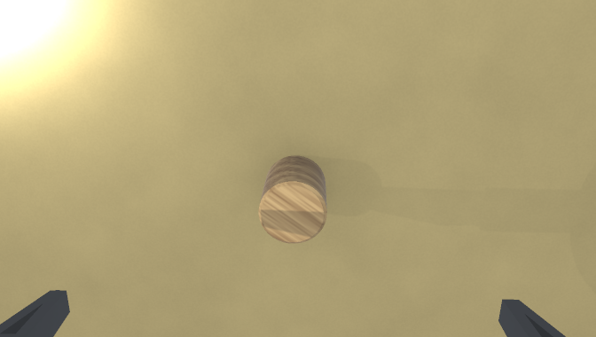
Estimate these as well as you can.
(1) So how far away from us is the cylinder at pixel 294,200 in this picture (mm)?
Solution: 172
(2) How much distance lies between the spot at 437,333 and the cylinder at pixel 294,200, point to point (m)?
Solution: 0.102
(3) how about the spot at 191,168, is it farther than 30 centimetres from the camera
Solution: no
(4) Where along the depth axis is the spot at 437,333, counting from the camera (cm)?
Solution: 22.4
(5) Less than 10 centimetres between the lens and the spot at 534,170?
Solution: no
